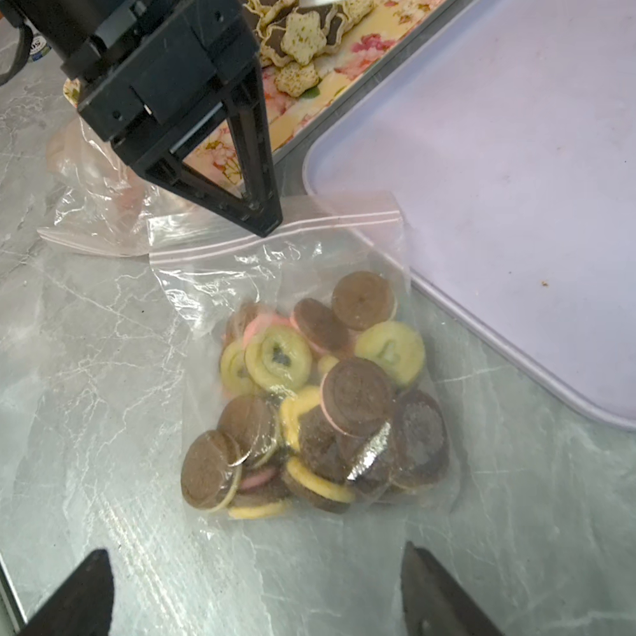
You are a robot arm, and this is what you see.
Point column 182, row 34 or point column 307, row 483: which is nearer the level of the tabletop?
point column 307, row 483
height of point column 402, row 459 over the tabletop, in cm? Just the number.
1.5
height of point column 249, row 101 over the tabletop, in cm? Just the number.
9.0
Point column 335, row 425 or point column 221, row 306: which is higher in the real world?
point column 335, row 425
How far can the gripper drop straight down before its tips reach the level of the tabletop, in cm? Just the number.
10.6
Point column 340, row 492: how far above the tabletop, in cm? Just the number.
1.5
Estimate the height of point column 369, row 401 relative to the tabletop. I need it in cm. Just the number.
2.7
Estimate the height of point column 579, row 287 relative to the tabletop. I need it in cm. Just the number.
0.0
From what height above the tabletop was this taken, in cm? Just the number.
21.1
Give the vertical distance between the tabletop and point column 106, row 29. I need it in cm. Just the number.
13.1
